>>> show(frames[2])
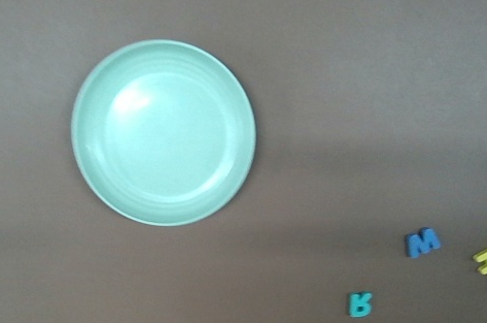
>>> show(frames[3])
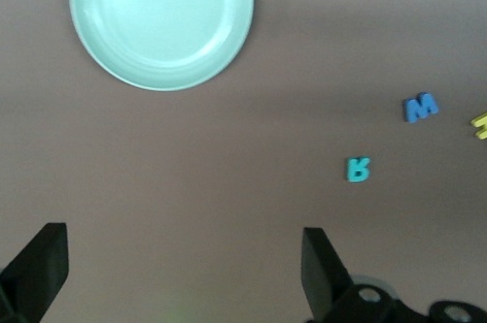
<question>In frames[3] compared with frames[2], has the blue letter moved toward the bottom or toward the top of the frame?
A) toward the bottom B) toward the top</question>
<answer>B) toward the top</answer>
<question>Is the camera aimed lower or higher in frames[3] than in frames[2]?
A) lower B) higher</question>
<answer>A) lower</answer>
